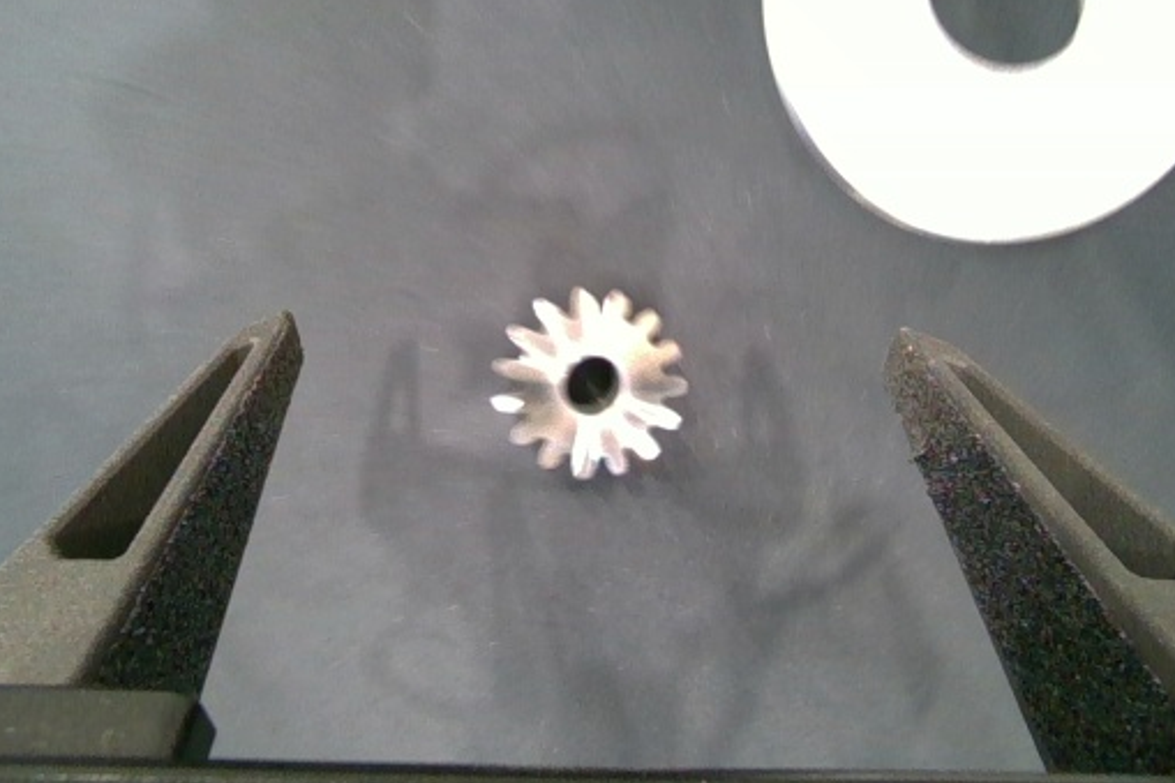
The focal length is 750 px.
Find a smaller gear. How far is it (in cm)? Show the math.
Pixel: (589, 377)
Endpoints: (584, 479), (595, 301)
Span in the image = sqrt((595 - 584)**2 + (479 - 301)**2) = 178 px
Physical span ~ 4.7 cm
Distance from the camera = focal length * physical span / span in the image = 750 * 4.7 / 178 = 19.8 cm
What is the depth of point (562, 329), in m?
0.200
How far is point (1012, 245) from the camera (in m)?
0.224
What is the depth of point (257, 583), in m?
0.232
